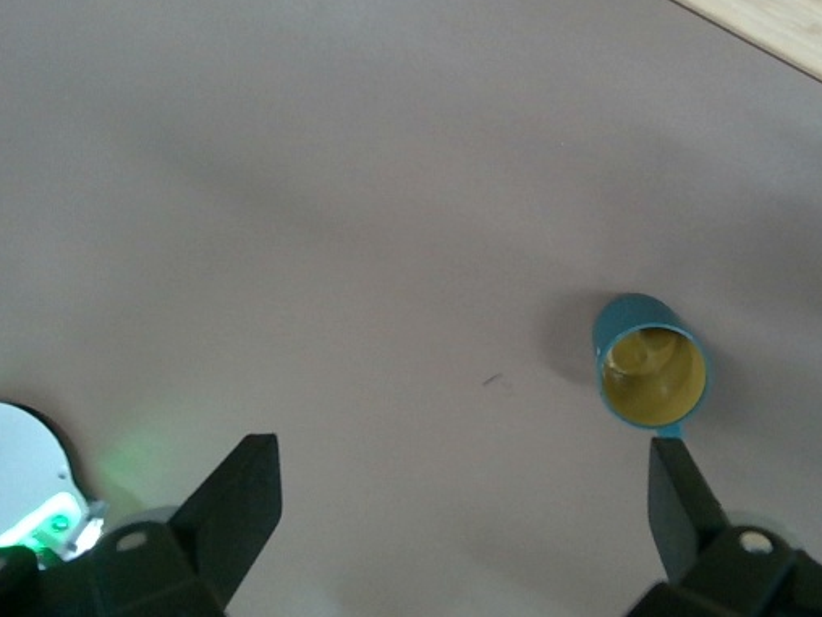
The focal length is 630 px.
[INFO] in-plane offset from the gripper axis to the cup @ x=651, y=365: 133 mm right, 78 mm down
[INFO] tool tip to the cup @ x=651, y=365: 387 mm
